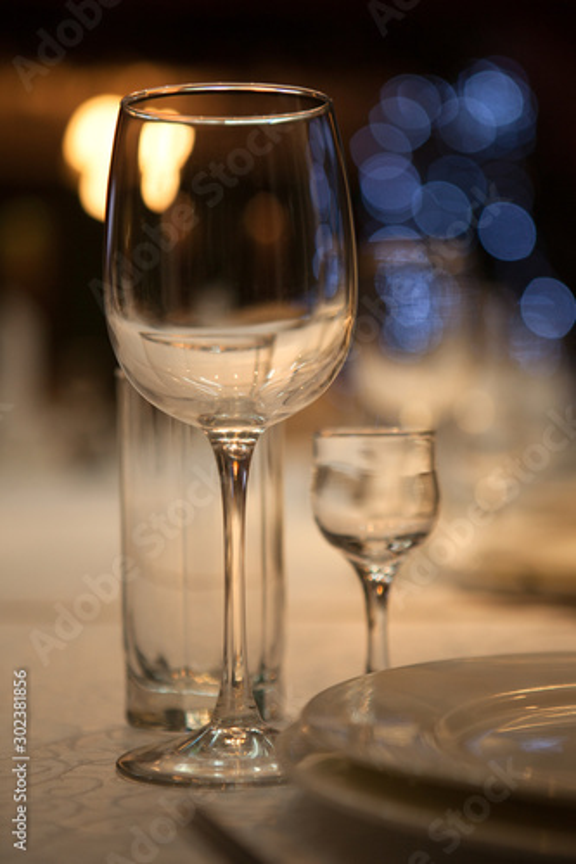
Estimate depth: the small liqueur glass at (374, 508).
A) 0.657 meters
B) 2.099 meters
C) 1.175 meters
A
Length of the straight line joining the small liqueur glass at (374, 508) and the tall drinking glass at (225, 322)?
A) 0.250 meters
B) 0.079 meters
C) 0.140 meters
C
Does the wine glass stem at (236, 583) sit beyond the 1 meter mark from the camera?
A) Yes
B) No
B
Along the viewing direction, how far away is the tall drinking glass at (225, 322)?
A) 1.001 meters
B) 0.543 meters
B
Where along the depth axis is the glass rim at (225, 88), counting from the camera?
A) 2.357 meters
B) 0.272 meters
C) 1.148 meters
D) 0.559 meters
D
